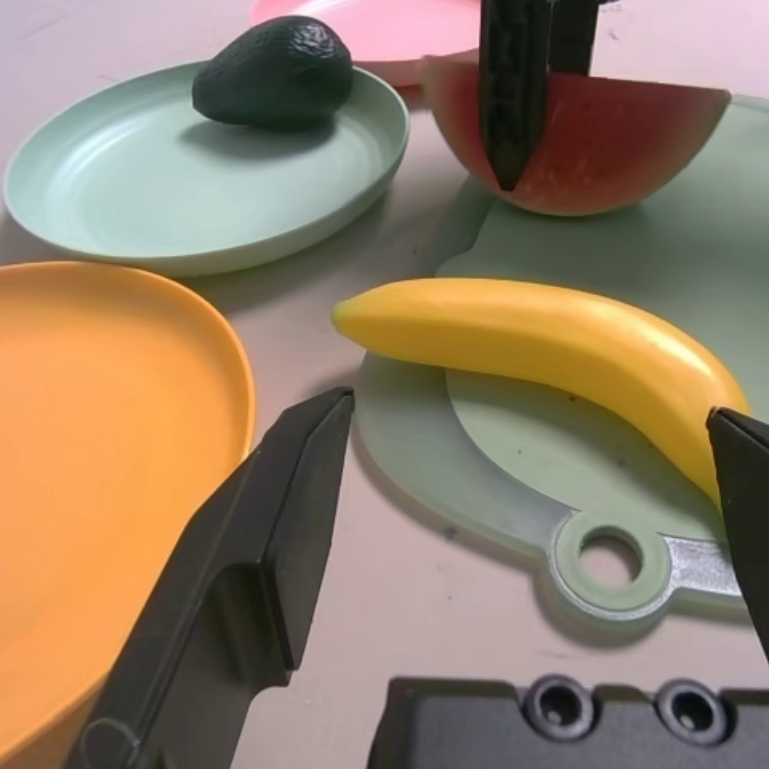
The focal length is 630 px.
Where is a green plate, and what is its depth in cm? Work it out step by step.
Location: (143, 183)
Edges: (8, 162), (392, 178)
Apparent size = sqrt((392 - 8)^2 + (178 - 162)^2) = 384 px
True size: about 19.2 cm
Distance from the camera = focal length * true size / apparent size = 630 * 19.2 / 384 = 31.5 cm
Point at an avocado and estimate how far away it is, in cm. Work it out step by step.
Location: (274, 72)
Edges: (197, 73), (353, 73)
Apparent size = 353 - 197 = 156 px
True size: about 8.7 cm
Distance from the camera = focal length * true size / apparent size = 630 * 8.7 / 156 = 35.1 cm
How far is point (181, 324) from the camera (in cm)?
25.2
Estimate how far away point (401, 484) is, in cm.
21.6
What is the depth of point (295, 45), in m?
0.33
